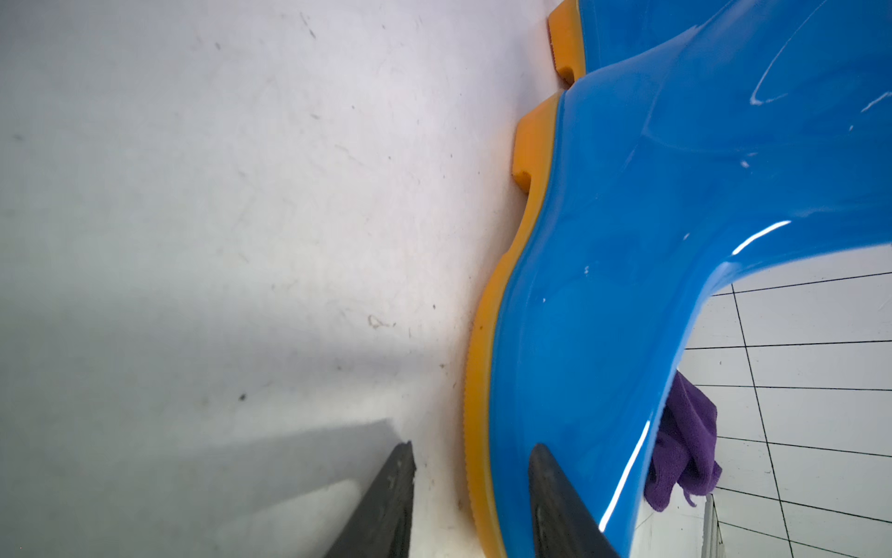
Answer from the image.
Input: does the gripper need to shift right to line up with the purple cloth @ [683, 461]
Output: Yes.
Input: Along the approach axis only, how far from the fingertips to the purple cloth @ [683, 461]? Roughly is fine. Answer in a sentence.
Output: The remaining forward travel before the fingers are even with the purple cloth @ [683, 461] is 11 cm.
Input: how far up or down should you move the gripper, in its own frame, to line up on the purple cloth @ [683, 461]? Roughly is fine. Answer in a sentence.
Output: In the tool frame, the vertical correction needed to align with the purple cloth @ [683, 461] is 16 cm down.
